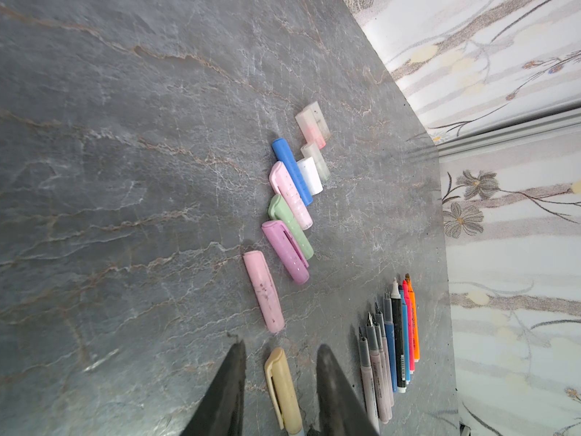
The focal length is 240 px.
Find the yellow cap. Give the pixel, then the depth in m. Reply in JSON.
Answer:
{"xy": [281, 384], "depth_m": 0.170}

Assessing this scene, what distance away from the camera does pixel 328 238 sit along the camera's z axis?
0.246 m

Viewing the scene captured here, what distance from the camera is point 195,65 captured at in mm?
150

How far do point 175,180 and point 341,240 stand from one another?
182 millimetres

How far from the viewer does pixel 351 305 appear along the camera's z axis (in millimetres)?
269

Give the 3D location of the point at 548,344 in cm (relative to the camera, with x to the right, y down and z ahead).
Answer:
(59.7, 27.6, 59.5)

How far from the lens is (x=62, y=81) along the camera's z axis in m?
0.100

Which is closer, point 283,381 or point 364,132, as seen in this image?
point 283,381

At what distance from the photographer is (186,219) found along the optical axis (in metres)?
0.137

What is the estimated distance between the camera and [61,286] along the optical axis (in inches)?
3.70

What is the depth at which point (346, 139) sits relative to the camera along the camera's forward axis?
297 millimetres

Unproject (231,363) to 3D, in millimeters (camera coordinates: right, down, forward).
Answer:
(-20, 45, 80)

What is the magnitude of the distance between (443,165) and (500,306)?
39.6 cm

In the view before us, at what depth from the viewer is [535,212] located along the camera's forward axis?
0.640 metres

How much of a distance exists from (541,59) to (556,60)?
0.108 feet

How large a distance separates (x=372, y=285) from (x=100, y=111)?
0.304 metres

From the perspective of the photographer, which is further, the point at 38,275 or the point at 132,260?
the point at 132,260

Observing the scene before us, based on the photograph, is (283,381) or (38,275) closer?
(38,275)
